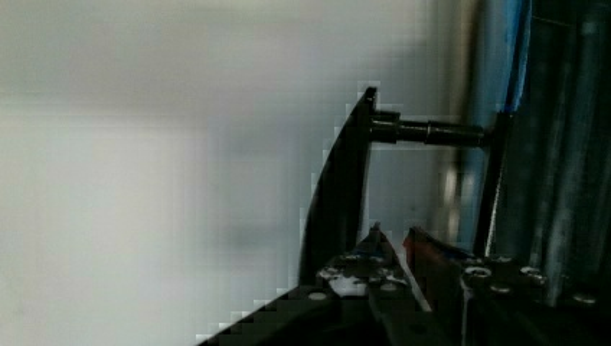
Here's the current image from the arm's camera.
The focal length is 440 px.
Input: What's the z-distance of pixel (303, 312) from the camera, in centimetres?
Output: About 9.9 centimetres
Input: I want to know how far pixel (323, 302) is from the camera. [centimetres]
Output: About 10.4 centimetres
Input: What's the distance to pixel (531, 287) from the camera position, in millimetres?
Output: About 113 millimetres
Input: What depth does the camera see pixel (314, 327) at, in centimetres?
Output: About 9.9 centimetres
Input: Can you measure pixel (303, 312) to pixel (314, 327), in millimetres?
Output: About 4 millimetres
